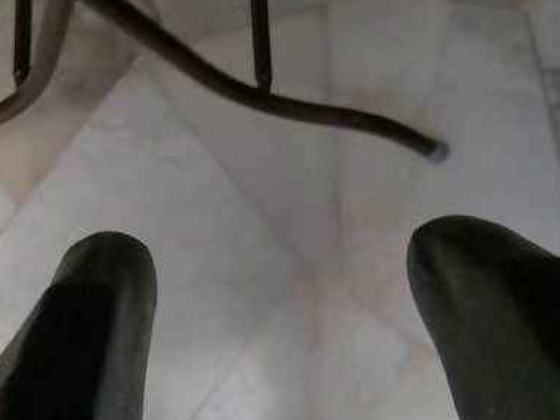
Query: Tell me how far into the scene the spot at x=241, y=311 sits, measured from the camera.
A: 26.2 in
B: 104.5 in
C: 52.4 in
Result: A
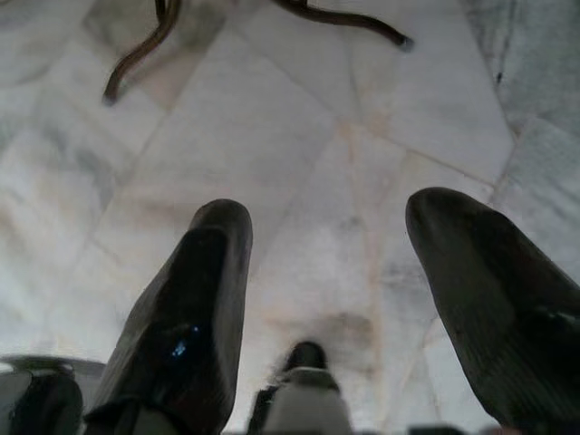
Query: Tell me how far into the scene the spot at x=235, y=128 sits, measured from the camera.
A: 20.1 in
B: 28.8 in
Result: B
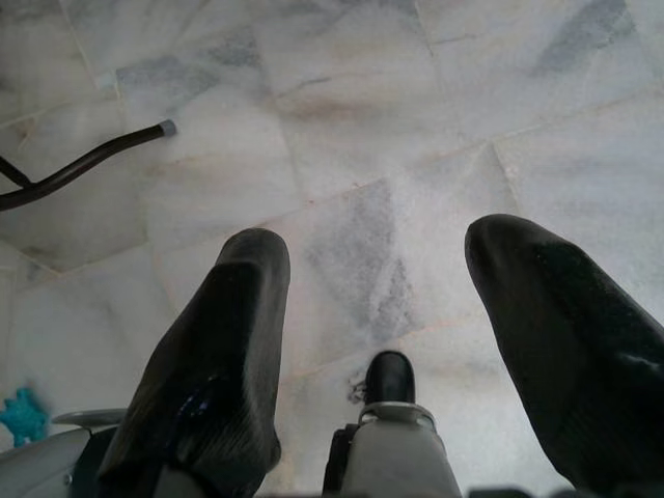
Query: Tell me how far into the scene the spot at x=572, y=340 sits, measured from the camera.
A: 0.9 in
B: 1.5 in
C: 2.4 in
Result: C
